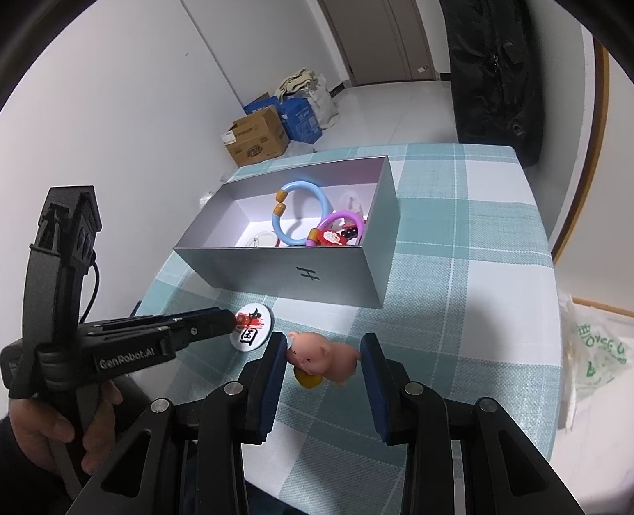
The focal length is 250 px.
Query: Looking from the camera, how much further away is the point at (304, 65) than the cloth bag at (304, 86)? Answer in millimetres. Format: JSON
Result: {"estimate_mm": 371}
Query: Looking from the camera, how much further away is the point at (363, 109) than the point at (477, 317)? Answer in millimetres. Format: JSON
Result: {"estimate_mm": 1443}
Query: Looking from the camera, how much further away is the point at (370, 154) than the point at (482, 251)? Answer in millimetres. Format: JSON
Result: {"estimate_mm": 149}
Query: what is distance of the point at (274, 284) to the camera
Answer in millimetres. Format: JSON
Result: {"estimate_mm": 190}
